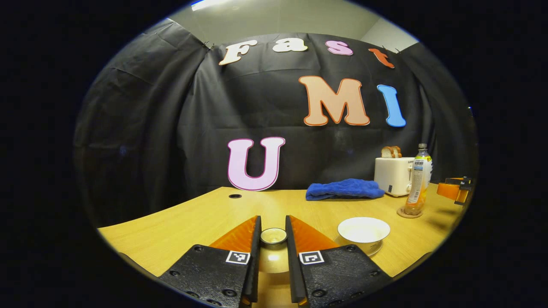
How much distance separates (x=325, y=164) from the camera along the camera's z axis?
691 millimetres

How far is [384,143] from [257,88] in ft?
2.750

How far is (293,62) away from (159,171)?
1.064 m

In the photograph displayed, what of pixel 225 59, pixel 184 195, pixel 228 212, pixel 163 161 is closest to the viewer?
pixel 228 212

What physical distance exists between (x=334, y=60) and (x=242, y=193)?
105.0 cm

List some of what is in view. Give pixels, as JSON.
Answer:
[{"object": "small round teacup lid", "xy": [273, 236]}]

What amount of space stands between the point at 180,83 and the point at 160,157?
21.75 inches

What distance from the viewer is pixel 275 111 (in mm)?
714

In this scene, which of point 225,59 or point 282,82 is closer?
point 282,82

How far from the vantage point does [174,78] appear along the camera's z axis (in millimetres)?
576

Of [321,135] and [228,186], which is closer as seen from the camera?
[321,135]

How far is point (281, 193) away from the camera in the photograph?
24.25 inches

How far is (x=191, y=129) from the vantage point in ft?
2.249

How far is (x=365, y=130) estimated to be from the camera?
2.020ft

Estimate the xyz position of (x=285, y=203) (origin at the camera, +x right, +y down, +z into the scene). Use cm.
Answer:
(4.3, 19.8, 47.4)

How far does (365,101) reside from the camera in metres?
0.596

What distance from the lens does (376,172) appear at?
54.7cm

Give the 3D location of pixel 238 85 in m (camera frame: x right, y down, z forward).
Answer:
(-0.225, -0.511, 0.748)
